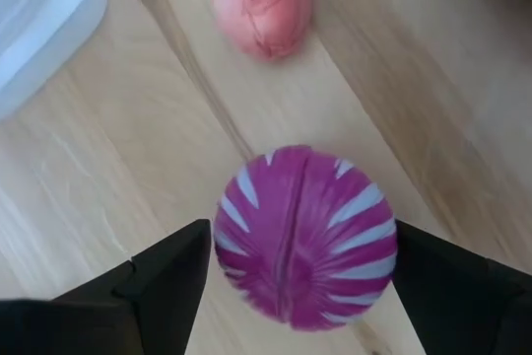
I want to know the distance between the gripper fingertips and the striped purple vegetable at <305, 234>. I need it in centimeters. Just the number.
3.0
